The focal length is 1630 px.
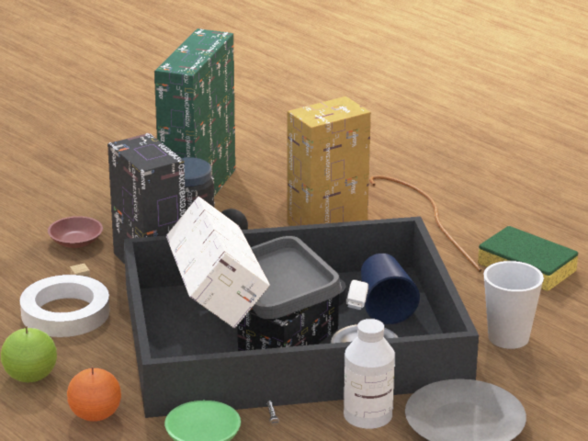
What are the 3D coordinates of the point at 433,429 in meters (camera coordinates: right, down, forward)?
(0.161, 0.242, 1.883)

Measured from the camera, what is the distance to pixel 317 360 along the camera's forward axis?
1.913 m

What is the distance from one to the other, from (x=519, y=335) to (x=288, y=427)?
1.100 ft

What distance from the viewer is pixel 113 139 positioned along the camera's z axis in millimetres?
2569

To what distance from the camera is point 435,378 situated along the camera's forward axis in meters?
1.954

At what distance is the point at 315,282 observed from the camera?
2.026 m

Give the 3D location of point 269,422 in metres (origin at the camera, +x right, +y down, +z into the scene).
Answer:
(-0.028, 0.235, 1.897)

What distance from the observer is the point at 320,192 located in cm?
225.4

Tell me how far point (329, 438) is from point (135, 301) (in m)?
0.305

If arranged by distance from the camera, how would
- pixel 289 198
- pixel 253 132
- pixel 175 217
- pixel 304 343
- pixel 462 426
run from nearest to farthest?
pixel 462 426
pixel 304 343
pixel 175 217
pixel 289 198
pixel 253 132

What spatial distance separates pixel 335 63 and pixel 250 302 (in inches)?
39.40

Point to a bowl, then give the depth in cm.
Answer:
[75,231], 229.8 cm

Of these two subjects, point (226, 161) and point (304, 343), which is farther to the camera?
point (226, 161)

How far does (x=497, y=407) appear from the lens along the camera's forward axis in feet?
6.298

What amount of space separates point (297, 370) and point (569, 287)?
1.503 ft

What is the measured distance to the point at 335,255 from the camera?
2188 millimetres

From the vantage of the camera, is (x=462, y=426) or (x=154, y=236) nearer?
(x=462, y=426)

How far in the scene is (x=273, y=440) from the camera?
187.4 centimetres
